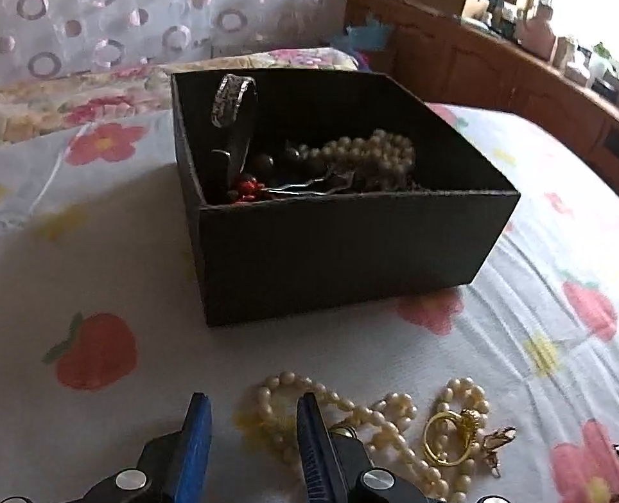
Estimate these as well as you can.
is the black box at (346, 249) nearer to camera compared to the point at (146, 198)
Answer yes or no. Yes.
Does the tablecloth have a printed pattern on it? Yes, the tablecloth is printed with fruit and flowers.
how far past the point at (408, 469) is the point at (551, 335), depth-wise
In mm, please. Around 59 millimetres.
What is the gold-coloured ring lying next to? A string of pearl-like beads.
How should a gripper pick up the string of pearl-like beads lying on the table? Grip gently and lift slowly to avoid snapping the string.
